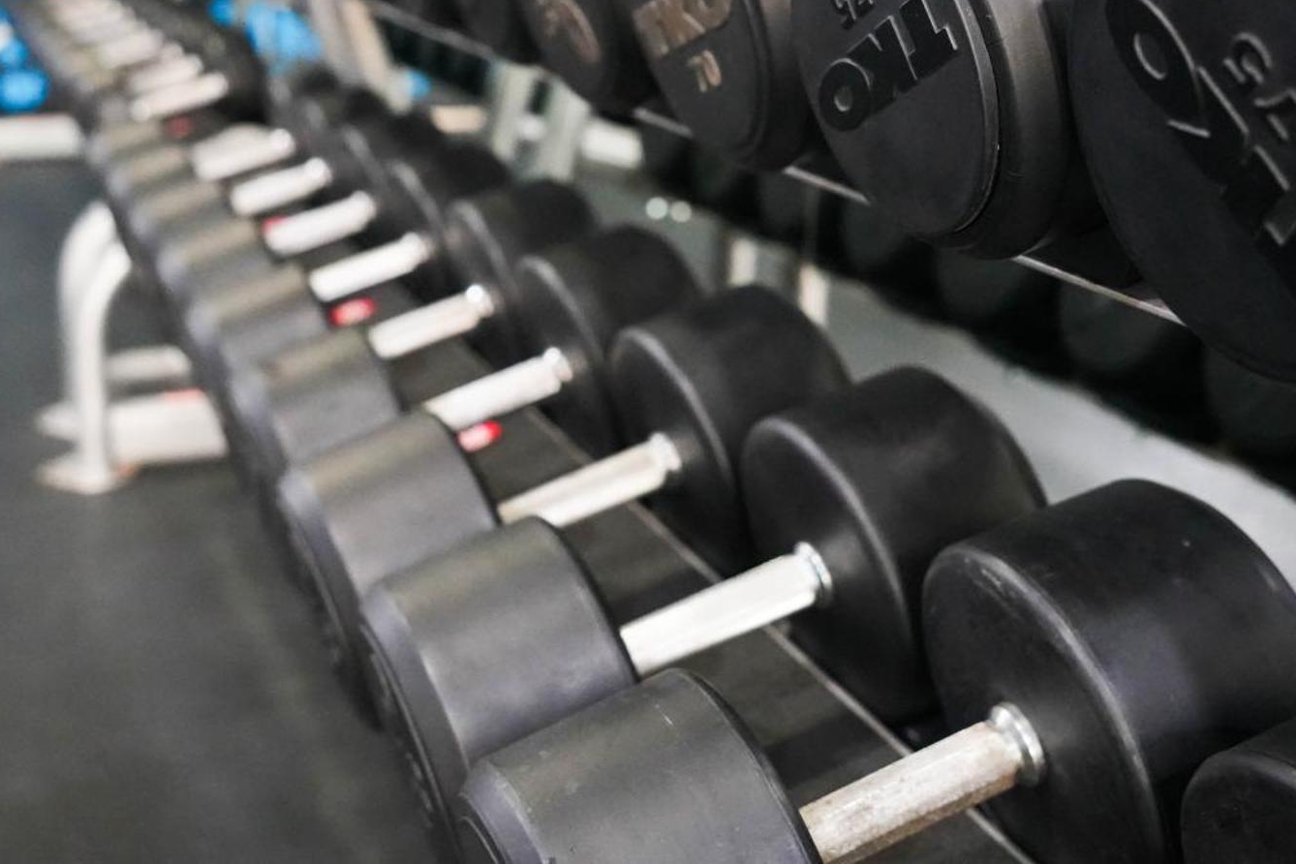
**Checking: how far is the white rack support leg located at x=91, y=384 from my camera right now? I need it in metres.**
It's roughly 3.15 metres from the lens.

